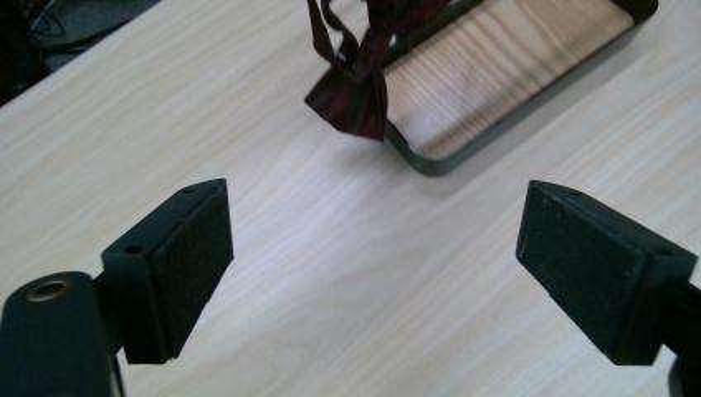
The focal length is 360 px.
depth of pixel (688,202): 8.9 inches
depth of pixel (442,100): 10.6 inches
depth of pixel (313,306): 9.6 inches
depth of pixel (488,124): 10.1 inches
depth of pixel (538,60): 10.4 inches
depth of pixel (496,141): 10.3 inches
